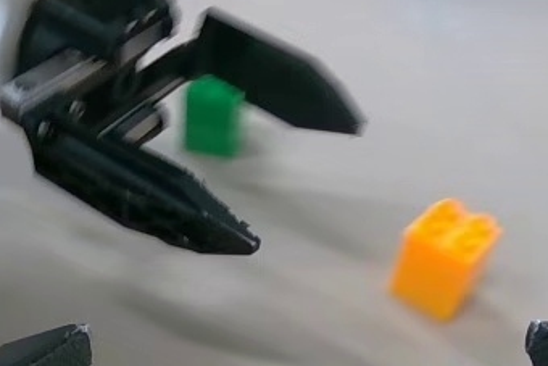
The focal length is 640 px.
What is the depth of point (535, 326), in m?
0.103
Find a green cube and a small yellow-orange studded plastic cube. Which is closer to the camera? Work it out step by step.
Green cube: at (223, 126), depth ≈ 34.1 cm
Small yellow-orange studded plastic cube: at (445, 247), depth ≈ 25.5 cm
Compare the depths: 25.5 < 34.1
Closer to the camera: small yellow-orange studded plastic cube
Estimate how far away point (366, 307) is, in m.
0.280
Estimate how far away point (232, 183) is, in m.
0.335
